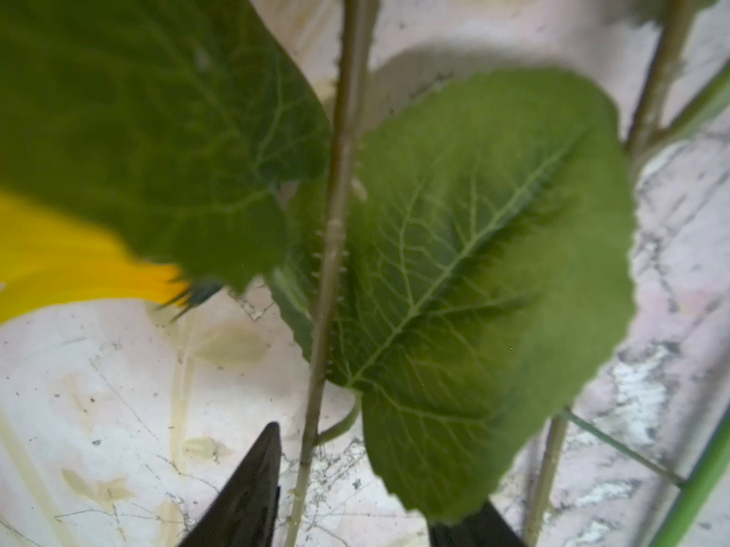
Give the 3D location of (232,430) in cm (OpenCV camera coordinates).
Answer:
(-5.2, 5.7, 11.9)

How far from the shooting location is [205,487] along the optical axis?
0.434 ft

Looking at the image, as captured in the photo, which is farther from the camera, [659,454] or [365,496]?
[365,496]

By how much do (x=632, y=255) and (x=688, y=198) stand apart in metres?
0.016

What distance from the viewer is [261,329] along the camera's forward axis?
102mm

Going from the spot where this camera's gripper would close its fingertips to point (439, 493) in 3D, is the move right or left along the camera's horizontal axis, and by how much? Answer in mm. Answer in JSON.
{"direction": "right", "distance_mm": 18}

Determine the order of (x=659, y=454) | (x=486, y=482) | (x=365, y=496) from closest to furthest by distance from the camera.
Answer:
(x=486, y=482) < (x=659, y=454) < (x=365, y=496)

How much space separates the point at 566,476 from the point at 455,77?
0.120 metres

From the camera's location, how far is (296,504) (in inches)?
4.97

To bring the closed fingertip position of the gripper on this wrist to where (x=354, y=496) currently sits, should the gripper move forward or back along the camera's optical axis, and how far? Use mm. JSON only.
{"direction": "forward", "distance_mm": 26}

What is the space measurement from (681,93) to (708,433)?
0.295 ft

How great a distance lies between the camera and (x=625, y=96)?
7.0 cm

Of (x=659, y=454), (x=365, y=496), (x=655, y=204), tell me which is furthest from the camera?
(x=365, y=496)

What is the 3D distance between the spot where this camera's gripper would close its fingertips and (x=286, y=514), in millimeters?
65

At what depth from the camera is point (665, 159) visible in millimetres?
73

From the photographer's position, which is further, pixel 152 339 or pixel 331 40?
pixel 152 339

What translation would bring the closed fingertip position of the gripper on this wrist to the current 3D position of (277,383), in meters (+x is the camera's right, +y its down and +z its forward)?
(-0.027, -0.012, 0.012)

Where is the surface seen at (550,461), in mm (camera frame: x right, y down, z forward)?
(60, 57, 104)

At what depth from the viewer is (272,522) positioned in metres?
0.084

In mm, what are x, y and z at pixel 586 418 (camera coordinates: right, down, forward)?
(67, 41, 98)

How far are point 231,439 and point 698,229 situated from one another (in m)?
0.157

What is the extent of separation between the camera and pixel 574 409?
0.098 metres

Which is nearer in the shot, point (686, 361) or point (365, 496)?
point (686, 361)

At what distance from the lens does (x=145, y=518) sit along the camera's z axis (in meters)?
0.146

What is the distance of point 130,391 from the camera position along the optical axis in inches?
4.70

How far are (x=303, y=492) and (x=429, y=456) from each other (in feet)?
0.291

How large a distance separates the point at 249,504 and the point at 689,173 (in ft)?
0.398
